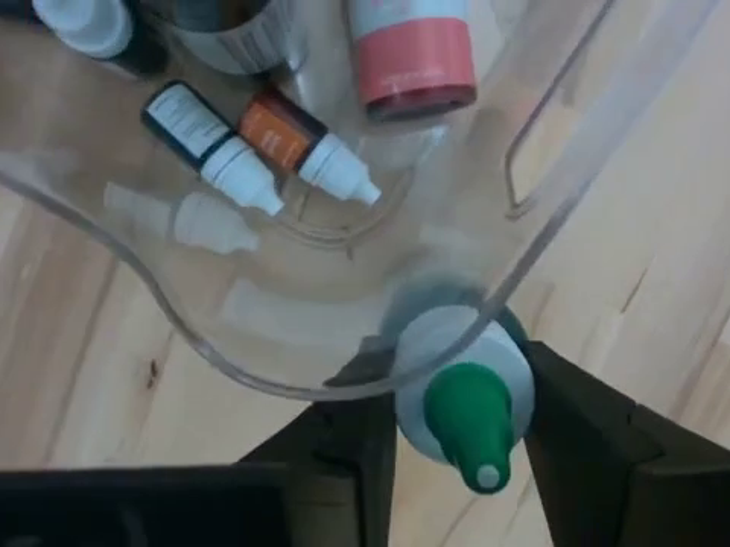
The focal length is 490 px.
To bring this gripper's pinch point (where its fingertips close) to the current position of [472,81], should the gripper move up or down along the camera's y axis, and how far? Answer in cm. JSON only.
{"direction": "up", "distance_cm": 7.3}

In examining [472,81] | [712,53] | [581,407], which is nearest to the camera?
[581,407]

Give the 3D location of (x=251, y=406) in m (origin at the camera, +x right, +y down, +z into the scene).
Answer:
(-0.042, 0.050, 0.188)

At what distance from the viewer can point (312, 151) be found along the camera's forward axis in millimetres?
155

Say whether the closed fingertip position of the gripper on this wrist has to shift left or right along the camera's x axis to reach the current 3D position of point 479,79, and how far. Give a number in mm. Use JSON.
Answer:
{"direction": "right", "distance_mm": 21}

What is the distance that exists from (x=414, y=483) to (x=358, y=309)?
7.6cm

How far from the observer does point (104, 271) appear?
17.8 cm

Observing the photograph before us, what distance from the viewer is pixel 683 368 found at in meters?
0.194

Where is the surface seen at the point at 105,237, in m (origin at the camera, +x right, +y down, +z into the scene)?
(-0.088, -0.012, 0.176)

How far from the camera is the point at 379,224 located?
17.9cm

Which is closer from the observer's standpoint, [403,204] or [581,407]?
[581,407]

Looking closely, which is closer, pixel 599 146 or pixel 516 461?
pixel 599 146

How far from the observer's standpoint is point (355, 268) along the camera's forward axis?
0.182m

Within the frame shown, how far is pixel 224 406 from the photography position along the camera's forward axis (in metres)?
0.188

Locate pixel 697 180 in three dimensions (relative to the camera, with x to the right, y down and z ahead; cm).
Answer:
(13.0, -3.7, 18.1)

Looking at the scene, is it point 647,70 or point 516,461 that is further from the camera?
point 516,461

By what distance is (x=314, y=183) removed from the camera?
0.529ft

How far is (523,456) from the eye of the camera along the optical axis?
0.199 m

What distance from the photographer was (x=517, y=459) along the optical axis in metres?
0.198

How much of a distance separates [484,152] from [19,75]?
0.155 metres

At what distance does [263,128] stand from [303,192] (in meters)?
0.031

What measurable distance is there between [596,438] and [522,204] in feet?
0.425

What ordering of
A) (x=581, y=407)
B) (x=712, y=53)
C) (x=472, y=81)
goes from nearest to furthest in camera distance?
(x=581, y=407) → (x=472, y=81) → (x=712, y=53)

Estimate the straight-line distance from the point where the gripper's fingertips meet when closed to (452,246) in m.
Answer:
0.080

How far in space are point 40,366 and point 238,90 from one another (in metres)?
0.119

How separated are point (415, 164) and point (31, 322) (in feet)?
0.476

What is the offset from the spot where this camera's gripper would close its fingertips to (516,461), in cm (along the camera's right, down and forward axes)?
(4.2, 5.9, 9.1)
